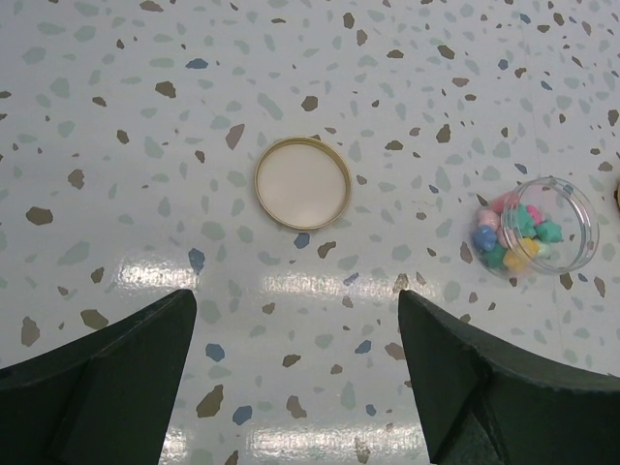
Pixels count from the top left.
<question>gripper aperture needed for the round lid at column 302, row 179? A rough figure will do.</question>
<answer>Just about 9 cm.</answer>
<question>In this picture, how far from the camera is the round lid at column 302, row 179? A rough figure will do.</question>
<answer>That's 34 cm.</answer>
